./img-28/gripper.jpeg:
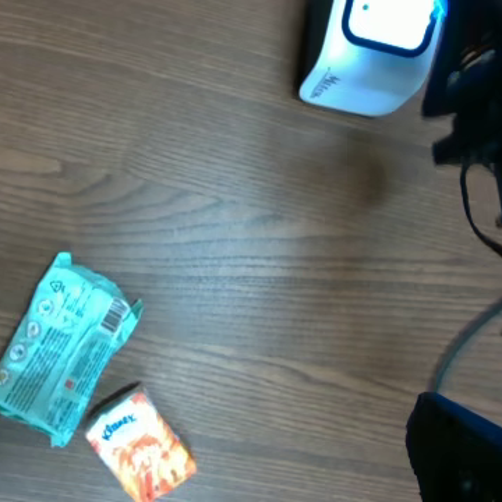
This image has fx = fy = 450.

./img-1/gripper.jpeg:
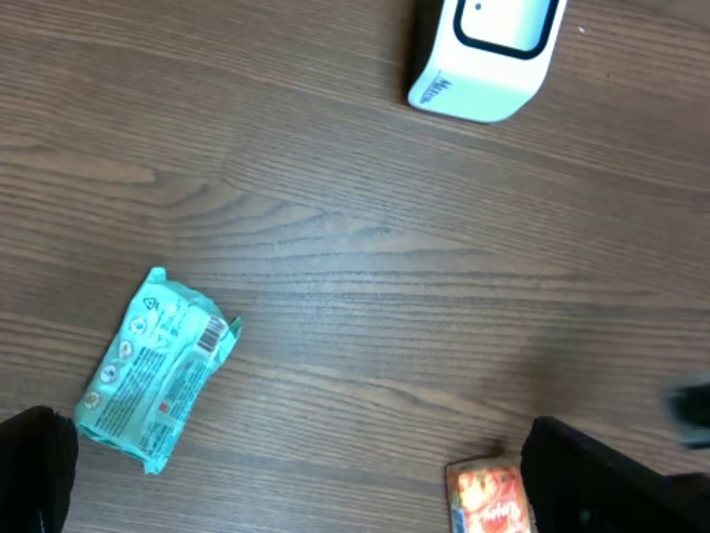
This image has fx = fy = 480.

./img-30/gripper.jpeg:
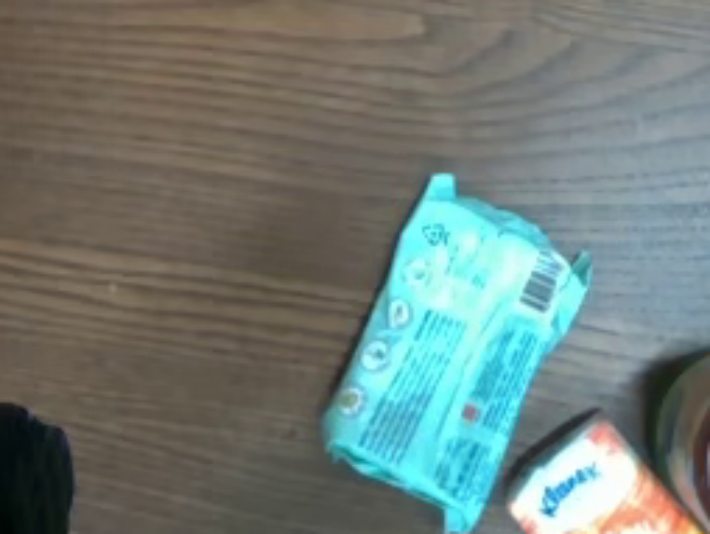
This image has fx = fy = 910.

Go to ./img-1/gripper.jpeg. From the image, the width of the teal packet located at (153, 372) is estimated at 6.8 centimetres.
